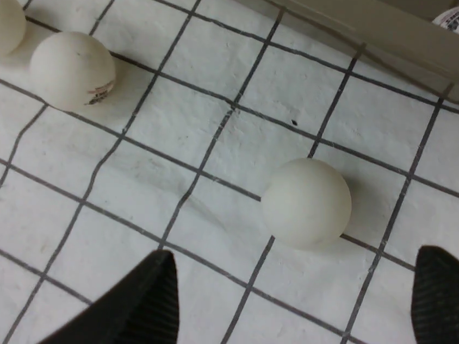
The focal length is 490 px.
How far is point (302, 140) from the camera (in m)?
0.250
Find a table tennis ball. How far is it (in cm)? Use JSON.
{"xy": [306, 199], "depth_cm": 20.6}
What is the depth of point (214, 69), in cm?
26.7
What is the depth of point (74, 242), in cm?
24.6
